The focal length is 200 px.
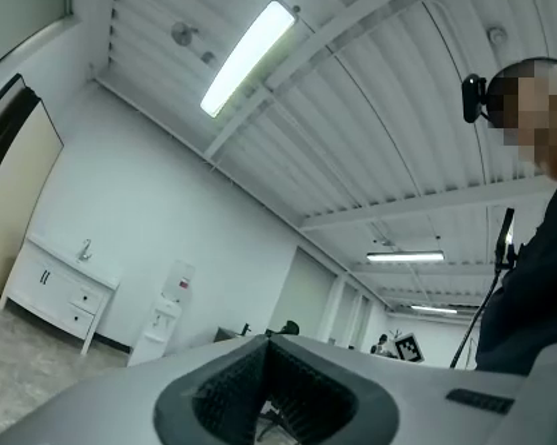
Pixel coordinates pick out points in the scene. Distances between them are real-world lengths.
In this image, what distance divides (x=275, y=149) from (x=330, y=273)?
3187 millimetres

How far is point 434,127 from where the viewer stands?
145.3cm

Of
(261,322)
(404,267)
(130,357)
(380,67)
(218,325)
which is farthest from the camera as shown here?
(404,267)

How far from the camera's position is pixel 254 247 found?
3.19 m

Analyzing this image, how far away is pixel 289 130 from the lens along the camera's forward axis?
2.11 metres

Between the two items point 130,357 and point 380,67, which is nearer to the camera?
point 380,67

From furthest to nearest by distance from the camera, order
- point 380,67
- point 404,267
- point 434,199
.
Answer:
point 404,267 > point 434,199 > point 380,67

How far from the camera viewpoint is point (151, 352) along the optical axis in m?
1.65

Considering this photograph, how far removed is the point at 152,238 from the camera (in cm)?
225.5

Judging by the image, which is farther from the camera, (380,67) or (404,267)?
(404,267)

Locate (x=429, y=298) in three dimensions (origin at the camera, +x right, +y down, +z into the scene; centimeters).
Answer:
(372.1, 179.7, 414.9)

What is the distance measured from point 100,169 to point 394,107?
315.5 cm

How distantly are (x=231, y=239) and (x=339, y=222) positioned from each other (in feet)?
5.33

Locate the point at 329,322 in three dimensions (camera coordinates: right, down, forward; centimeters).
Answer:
(114.7, 220.9, 412.9)

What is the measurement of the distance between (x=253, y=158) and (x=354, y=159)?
4.392 ft

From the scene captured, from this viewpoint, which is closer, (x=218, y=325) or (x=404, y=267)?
(x=218, y=325)

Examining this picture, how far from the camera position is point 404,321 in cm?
479.8

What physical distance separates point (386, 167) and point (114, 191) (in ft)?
10.32

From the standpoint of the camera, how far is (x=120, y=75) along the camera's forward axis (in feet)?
6.41

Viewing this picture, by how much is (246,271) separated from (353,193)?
1.92 metres

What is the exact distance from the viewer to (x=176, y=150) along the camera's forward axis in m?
2.59

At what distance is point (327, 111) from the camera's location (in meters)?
1.77

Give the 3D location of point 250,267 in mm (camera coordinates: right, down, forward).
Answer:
(-437, 711, 3090)
